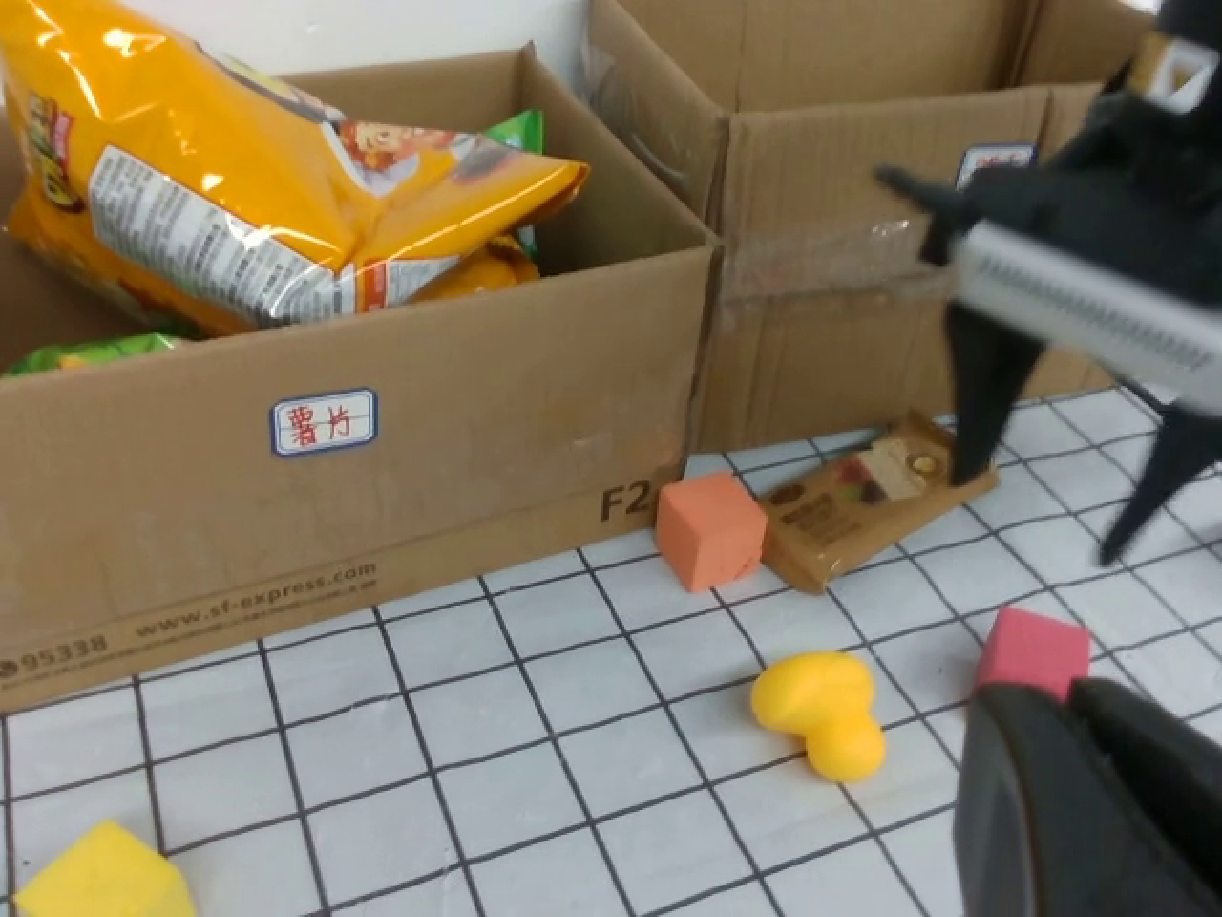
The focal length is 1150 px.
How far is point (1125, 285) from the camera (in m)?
0.282
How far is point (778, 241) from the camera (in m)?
0.508
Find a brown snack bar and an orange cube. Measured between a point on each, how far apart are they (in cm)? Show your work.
Brown snack bar: pixel (869, 501), depth ≈ 55.1 cm
Orange cube: pixel (711, 530), depth ≈ 50.6 cm
Offset across the image ≈ 8.1 cm
Depth offset = 55.1 − 50.6 = 4.5 cm
Straight-line distance = √(offset across the image² + depth offset²) = √(8.1² + 4.5²) = 9.3 cm
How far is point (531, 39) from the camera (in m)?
0.614
